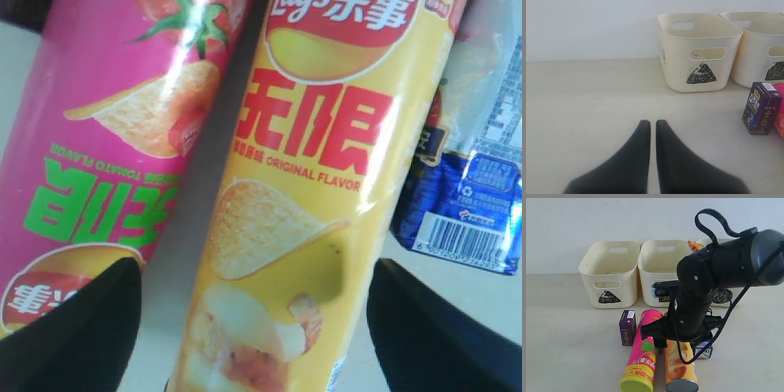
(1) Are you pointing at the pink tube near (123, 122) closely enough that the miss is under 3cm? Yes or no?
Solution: no
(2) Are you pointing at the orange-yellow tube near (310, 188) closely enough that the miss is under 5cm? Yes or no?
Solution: yes
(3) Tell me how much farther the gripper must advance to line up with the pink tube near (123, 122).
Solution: Looks like 2.7cm.
